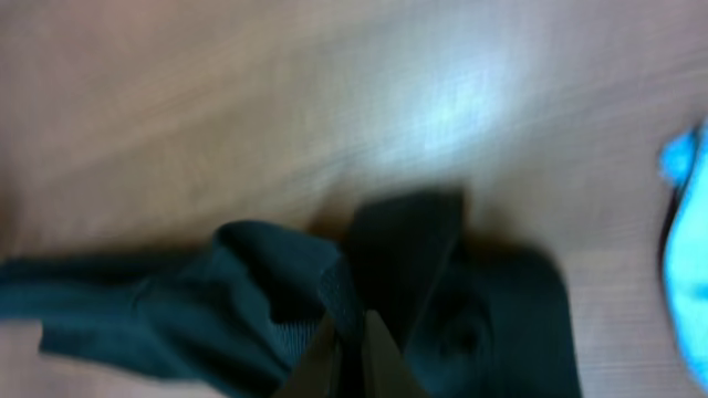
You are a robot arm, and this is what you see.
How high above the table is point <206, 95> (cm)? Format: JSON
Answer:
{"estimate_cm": 0.0}
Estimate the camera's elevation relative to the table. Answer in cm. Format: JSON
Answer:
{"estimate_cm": 29.0}
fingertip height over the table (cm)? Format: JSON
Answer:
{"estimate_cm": 20.6}
